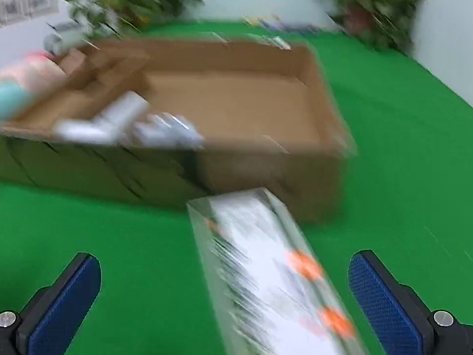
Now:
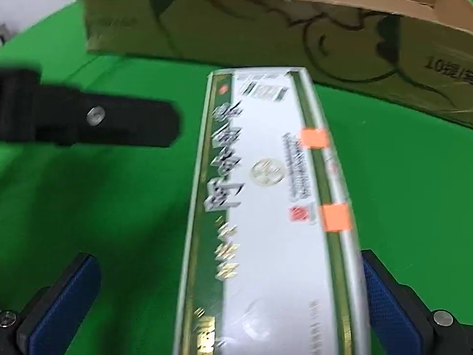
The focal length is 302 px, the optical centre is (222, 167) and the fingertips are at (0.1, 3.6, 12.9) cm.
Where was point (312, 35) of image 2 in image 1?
[125, 173]
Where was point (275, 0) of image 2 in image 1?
[96, 147]
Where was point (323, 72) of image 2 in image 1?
[145, 198]
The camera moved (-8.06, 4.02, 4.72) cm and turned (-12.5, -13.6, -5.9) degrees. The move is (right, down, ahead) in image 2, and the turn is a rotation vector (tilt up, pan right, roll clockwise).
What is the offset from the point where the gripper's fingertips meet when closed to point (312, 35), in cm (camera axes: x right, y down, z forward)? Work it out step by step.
In image 1: (125, 173)
Lens distortion: too large to triangulate
Depth ≈ 19.2 cm
Right of the camera ≈ 6.4 cm
Down from the camera ≈ -9.3 cm
From the fingertips = (right, down, depth) - fingertips = (6.4, -9.3, 19.2) - (0.1, 3.6, 12.9) = (6.3, -12.9, 6.3) cm
Would the fingertips close on that exact spot? no
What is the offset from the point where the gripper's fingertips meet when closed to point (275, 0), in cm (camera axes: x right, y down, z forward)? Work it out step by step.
In image 1: (96, 147)
Lens distortion: too large to triangulate
Depth ≈ 18.3 cm
Right of the camera ≈ 3.6 cm
Down from the camera ≈ -11.5 cm
From the fingertips = (right, down, depth) - fingertips = (3.6, -11.5, 18.3) - (0.1, 3.6, 12.9) = (3.5, -15.1, 5.4) cm
Would the fingertips close on that exact spot? no
